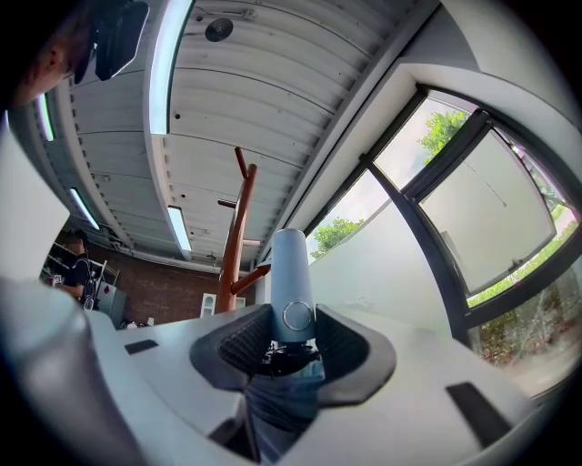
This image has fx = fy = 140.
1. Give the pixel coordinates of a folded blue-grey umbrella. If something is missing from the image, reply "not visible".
(x=291, y=274)
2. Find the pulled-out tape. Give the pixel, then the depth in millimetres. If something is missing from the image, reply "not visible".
not visible
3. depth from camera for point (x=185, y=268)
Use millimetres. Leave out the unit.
3267
